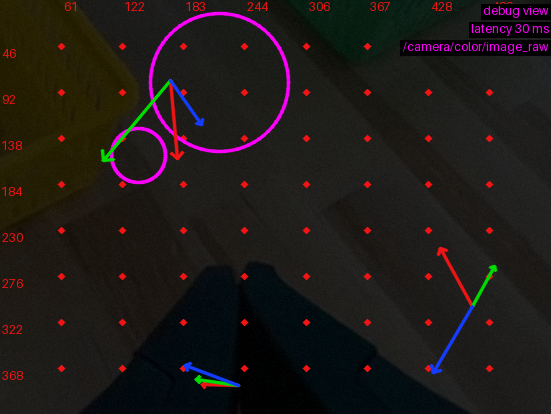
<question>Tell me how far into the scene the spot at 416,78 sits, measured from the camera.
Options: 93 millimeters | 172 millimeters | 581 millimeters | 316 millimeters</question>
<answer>316 millimeters</answer>
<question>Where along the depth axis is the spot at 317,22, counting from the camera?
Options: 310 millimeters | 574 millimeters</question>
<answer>310 millimeters</answer>
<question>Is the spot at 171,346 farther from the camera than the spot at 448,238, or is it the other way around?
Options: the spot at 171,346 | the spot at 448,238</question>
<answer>the spot at 448,238</answer>
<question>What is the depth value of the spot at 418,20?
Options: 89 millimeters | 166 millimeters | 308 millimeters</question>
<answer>308 millimeters</answer>
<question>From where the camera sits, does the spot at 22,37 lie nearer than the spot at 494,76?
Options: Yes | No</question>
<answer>Yes</answer>
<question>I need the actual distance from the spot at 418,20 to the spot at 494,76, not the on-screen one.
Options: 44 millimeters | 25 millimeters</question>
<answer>44 millimeters</answer>
